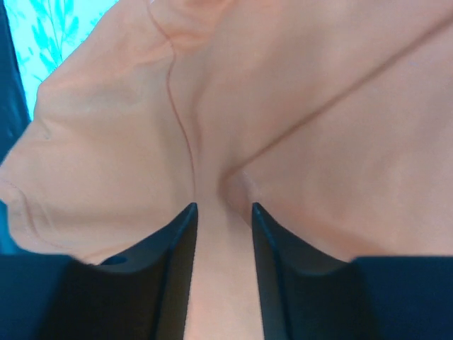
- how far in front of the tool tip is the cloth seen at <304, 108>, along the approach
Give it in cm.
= 4.3
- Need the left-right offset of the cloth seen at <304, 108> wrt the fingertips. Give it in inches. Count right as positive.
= +1.7
